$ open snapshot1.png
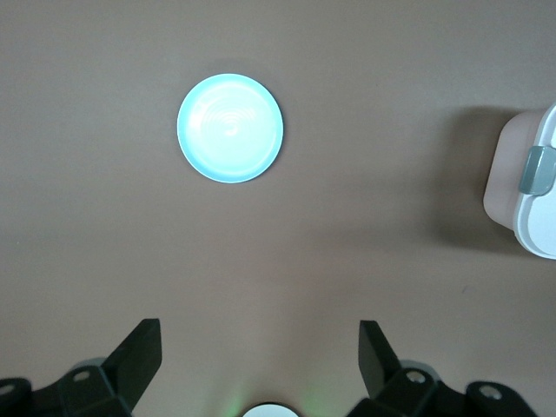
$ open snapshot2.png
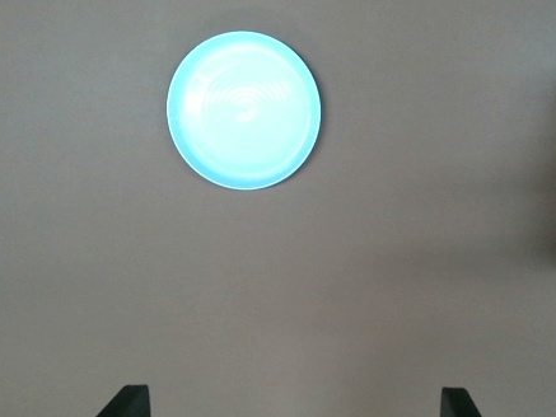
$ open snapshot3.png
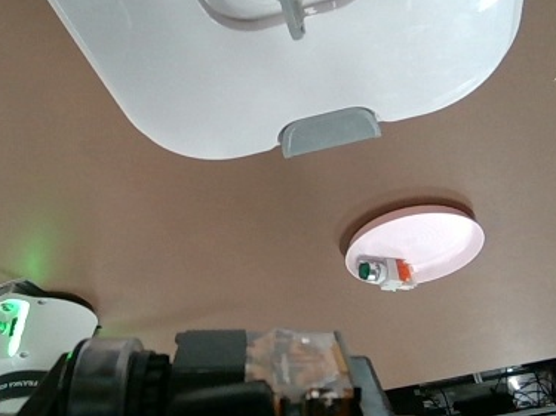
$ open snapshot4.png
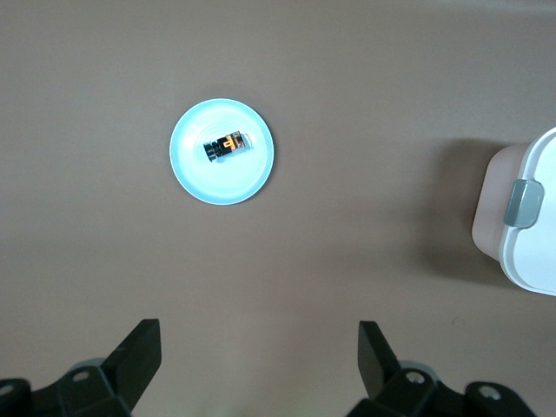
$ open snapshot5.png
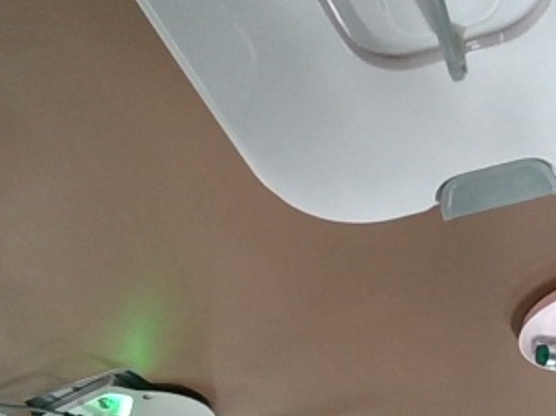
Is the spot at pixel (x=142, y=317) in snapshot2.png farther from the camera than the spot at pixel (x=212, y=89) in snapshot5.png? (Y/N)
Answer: Y
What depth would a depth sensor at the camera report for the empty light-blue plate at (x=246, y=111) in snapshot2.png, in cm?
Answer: Approximately 61 cm
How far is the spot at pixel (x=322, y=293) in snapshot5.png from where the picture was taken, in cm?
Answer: Approximately 72 cm
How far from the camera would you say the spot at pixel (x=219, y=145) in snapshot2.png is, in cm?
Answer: Approximately 62 cm
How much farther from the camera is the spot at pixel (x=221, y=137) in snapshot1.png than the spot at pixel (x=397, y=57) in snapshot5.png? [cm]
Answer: 29 cm
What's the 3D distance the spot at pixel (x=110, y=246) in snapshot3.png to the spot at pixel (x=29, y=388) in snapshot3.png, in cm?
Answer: Approximately 25 cm
